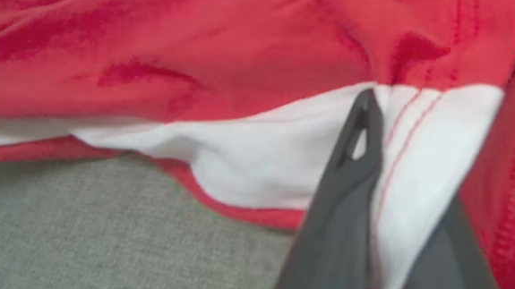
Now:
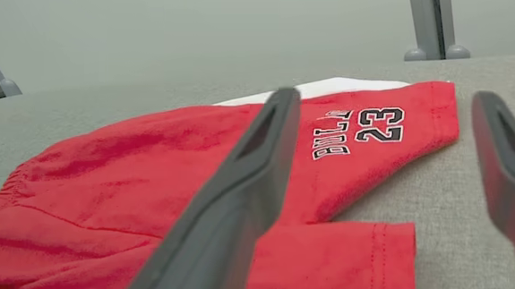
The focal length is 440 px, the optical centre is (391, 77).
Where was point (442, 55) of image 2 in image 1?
out of view
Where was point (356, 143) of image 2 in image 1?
out of view
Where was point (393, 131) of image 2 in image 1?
out of view
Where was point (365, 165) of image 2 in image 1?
out of view
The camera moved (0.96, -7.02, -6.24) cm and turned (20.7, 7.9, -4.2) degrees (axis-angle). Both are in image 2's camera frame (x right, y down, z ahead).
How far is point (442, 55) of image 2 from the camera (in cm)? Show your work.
Match in image 1: out of view, so can't triangulate
Depth by eye ≈ 77.1 cm
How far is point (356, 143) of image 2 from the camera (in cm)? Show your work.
Match in image 1: out of view, so can't triangulate
Depth by eye ≈ 28.5 cm
